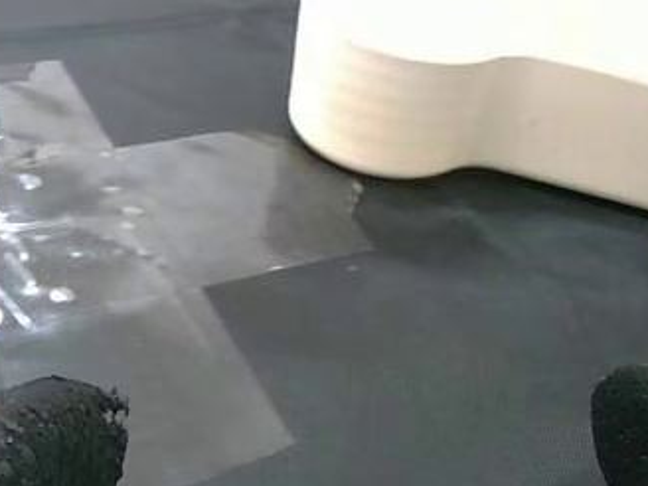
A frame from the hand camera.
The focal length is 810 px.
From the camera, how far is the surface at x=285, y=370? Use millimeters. 183 mm.
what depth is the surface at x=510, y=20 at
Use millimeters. 252 mm.
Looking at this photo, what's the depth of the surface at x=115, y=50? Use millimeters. 280 mm.
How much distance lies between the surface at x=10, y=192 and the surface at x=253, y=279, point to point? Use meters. 0.069 m.
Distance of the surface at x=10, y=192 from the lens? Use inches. 8.3 in.
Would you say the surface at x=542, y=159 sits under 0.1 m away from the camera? Nope.
